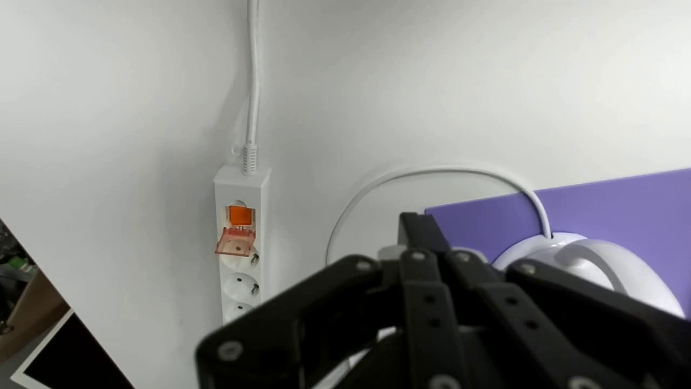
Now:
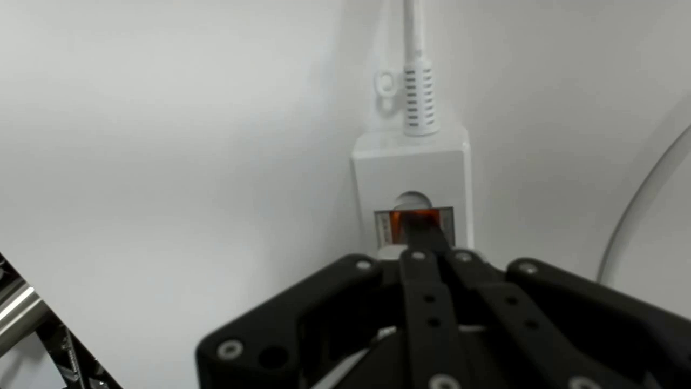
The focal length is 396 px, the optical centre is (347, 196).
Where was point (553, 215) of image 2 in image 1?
[309, 216]
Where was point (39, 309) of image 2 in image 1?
out of view
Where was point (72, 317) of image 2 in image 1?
[21, 234]
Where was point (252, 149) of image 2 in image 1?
[164, 160]
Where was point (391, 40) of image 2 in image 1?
[242, 127]
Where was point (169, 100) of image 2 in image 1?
[120, 126]
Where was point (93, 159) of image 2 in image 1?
[62, 145]
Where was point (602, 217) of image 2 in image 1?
[329, 220]
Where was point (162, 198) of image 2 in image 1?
[104, 174]
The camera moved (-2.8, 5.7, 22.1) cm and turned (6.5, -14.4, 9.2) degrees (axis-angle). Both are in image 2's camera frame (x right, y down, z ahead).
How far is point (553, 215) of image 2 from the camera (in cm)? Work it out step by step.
Same point in image 1: (309, 216)
Lens distortion: small
Corrected for the turn = (309, 216) rotated by (-6.5, 14.4, -9.2) degrees = (416, 260)
Parallax in x = 416 − 553 = -137 px
Pixels from centre = 416 − 347 = 69 px
Depth = (focal length × move right − pixels from centre × move ahead) ÷ parallax = (396 × (-2.8) − 69 × 22.1) ÷ (-137) = (-1108.8 − 1524.9) ÷ (-137) = -2633.7 ÷ (-137) = 19.2 cm
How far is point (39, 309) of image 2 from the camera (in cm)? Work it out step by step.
Same point in image 1: out of view, so can't triangulate
Estimated depth ≈ 65.3 cm
